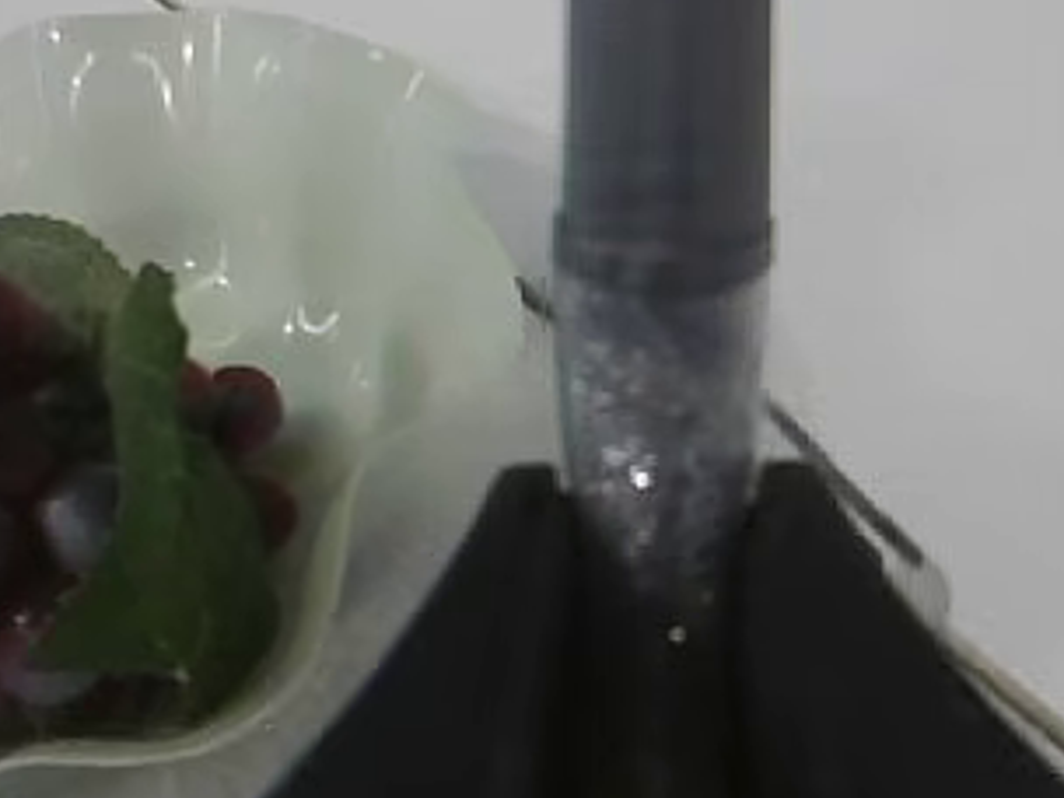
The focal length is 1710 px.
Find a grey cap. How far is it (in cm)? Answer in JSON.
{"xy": [670, 36], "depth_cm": 10.2}
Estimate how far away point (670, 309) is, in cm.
10.5
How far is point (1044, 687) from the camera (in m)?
0.291
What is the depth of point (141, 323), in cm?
26.9
